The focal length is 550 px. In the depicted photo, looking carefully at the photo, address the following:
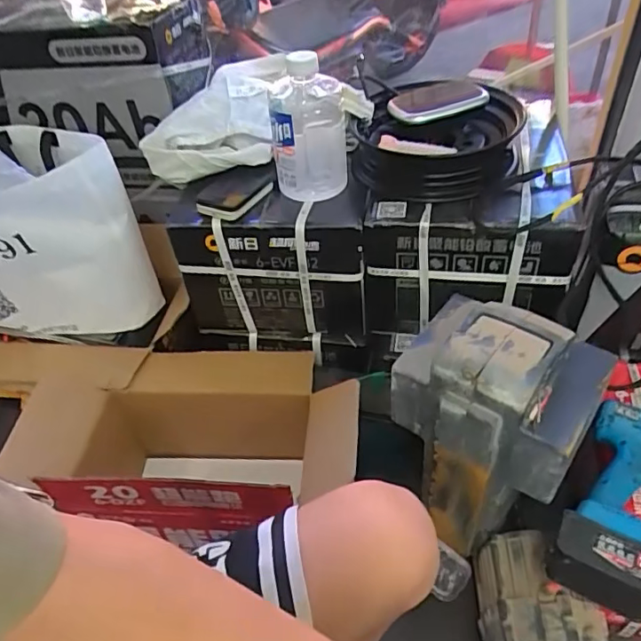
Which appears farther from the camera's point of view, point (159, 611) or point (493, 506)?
point (493, 506)

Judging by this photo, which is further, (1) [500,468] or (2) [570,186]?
(2) [570,186]

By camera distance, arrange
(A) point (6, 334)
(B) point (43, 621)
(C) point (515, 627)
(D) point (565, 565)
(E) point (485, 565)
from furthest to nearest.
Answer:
(A) point (6, 334)
(E) point (485, 565)
(C) point (515, 627)
(D) point (565, 565)
(B) point (43, 621)

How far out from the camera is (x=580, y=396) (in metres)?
0.58

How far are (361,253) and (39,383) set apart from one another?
52.5 cm

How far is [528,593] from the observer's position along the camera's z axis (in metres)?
0.64

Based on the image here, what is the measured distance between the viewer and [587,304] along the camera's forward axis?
0.79m

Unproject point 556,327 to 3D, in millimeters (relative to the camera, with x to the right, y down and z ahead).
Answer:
(271, 8, 629)

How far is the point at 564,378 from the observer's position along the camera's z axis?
0.61 m

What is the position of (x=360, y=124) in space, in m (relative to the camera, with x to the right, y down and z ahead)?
(0.059, -0.285, 0.797)

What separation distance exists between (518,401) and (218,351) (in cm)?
49.8

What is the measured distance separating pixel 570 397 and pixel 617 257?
0.25 metres

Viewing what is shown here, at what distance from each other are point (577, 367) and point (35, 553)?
0.56 meters

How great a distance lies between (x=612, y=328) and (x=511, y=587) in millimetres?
396

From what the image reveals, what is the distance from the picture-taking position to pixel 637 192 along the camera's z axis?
2.492 feet

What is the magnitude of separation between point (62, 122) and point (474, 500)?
826 mm

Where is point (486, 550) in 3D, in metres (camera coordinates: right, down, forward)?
(0.218, 0.303, 0.719)

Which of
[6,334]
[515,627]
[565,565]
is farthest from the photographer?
[6,334]

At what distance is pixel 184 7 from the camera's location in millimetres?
791

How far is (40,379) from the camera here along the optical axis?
2.731 feet

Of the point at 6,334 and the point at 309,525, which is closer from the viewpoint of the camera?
the point at 309,525

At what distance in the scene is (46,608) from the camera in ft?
0.70

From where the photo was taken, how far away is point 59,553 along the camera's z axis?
0.21 m
